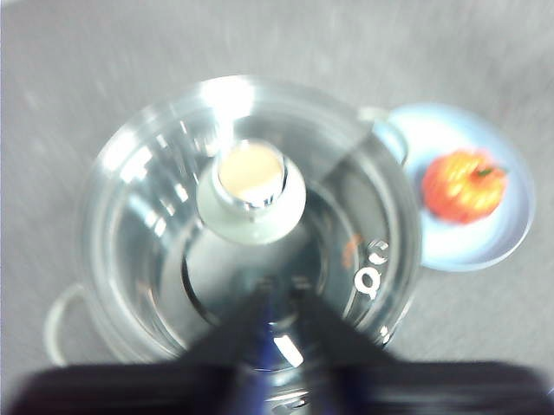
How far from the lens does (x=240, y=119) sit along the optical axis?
1.099 ft

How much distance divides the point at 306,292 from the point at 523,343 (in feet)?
1.214

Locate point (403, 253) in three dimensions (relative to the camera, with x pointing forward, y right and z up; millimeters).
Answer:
(281, 91, -33)

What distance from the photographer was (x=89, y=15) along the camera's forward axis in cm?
55.6

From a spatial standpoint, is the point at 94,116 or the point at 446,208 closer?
the point at 446,208

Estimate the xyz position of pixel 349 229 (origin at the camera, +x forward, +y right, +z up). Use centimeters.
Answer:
(35.9, 6.7, -2.0)

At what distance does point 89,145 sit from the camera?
0.465 m

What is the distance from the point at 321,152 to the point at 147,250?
168 mm

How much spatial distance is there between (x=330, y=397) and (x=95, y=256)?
237 mm

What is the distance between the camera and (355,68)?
531 millimetres

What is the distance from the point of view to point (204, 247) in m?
0.393

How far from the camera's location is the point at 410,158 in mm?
466

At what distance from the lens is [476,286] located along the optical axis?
0.403 metres

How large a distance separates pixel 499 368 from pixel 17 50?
643 mm

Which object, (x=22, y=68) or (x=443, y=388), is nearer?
(x=443, y=388)

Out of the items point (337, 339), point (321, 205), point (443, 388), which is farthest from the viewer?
point (321, 205)

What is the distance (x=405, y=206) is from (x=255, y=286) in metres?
0.168

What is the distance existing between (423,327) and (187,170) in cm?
27.0

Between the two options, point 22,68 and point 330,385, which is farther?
point 22,68

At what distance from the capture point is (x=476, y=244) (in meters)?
0.417

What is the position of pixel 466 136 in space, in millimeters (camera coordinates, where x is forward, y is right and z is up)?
(478, 230, 87)

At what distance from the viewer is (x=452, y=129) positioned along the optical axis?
484 mm

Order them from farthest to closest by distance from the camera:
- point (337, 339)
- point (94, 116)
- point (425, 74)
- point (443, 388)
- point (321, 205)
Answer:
point (425, 74), point (94, 116), point (321, 205), point (337, 339), point (443, 388)
